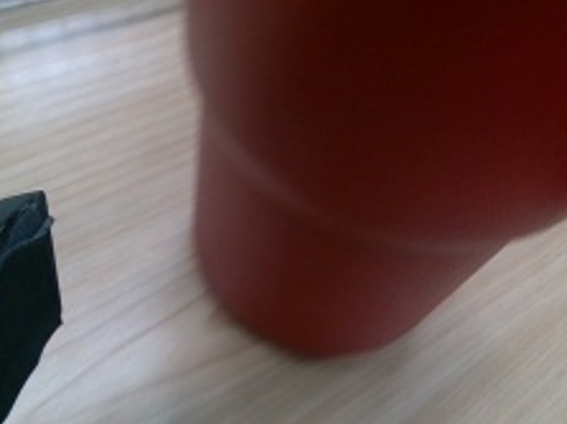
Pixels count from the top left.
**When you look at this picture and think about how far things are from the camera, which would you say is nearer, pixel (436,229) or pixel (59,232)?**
Pixel (436,229) is closer.

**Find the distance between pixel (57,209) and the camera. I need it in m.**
Depth: 0.159m.

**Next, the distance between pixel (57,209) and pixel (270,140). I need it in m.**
About 0.096m apart.

